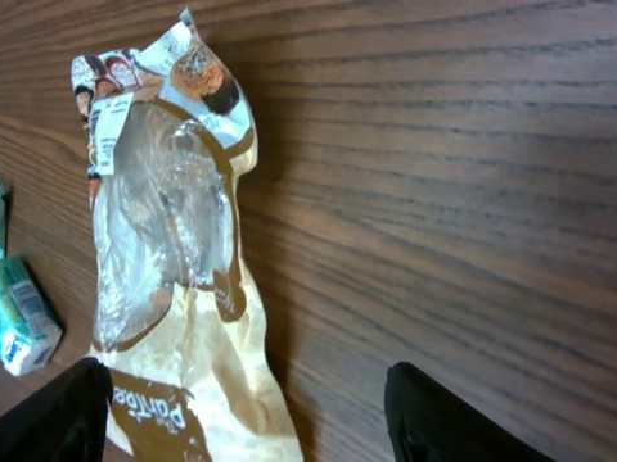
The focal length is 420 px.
tcp to the white barcode label seen at (109, 109) along the approach axis, how far
No need to be exact.
Along the gripper's pointing direction, the white barcode label seen at (109, 109) lies ahead of the fingertips by 134 mm.
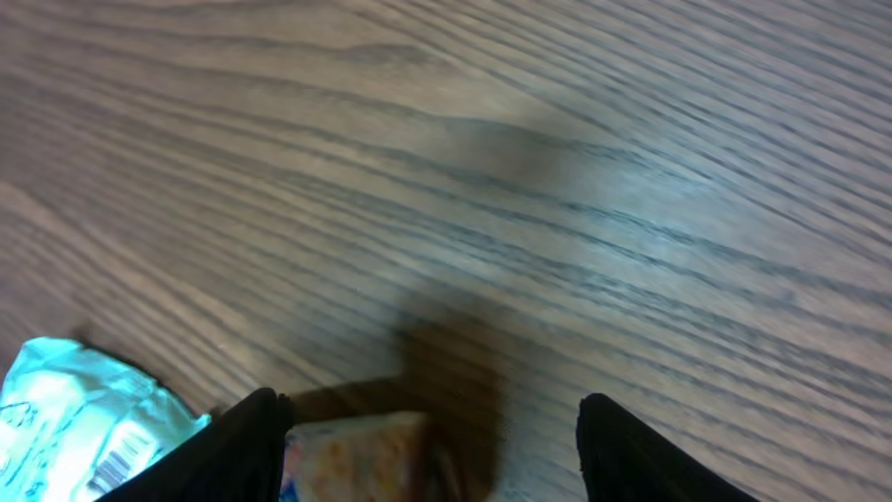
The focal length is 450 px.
tcp to the white barcode label seen at (131, 446) along the approach axis, how far
No need to be exact.
Along the gripper's pointing direction, the white barcode label seen at (131, 446) lies ahead of the fingertips by 46 mm.
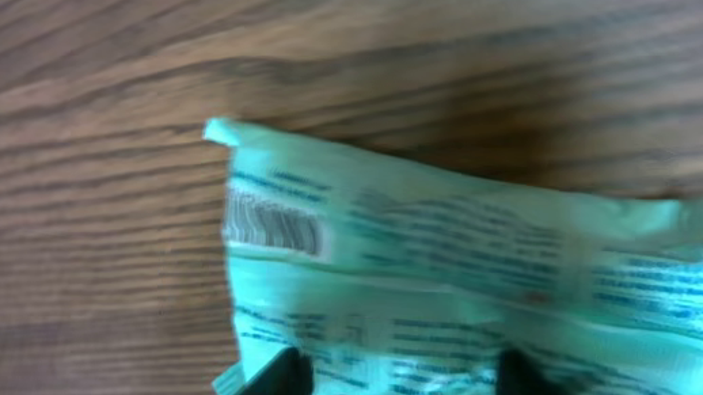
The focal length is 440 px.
tcp to the green packet seen at (413, 266) along the approach axis, how far
No need to be exact.
Along the gripper's pointing direction, the green packet seen at (413, 266) lies ahead of the fingertips by 20 mm.
